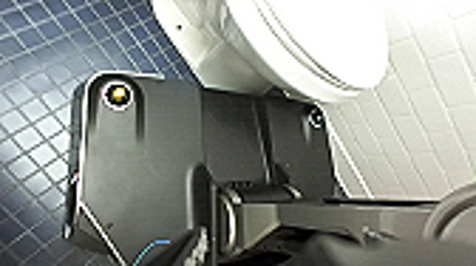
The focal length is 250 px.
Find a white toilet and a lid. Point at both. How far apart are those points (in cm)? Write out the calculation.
White toilet: at (304, 46), depth ≈ 49.1 cm
Lid: at (330, 32), depth ≈ 52.5 cm
Gap across the image ≈ 7.5 cm
Depth gap = 52.5 - 49.1 = 3.4 cm
Distance = √(gap across the image² + depth gap²) = √(7.5² + 3.4²) = 8.2 cm
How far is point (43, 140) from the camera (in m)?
0.633
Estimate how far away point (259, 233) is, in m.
0.397
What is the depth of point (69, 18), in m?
0.710
